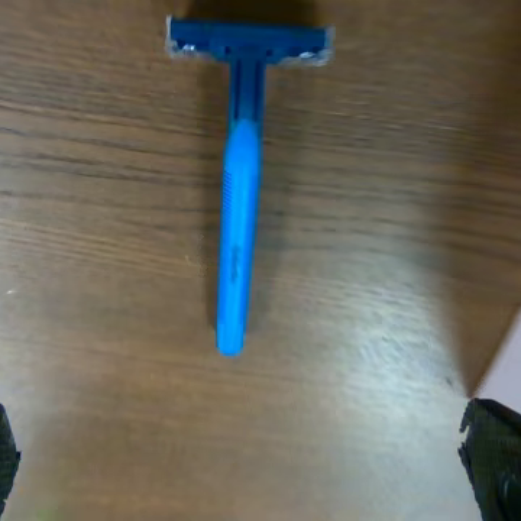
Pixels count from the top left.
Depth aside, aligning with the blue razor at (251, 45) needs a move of 0 cm to the right and 7 cm up.
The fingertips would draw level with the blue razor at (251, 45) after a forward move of 6 cm.
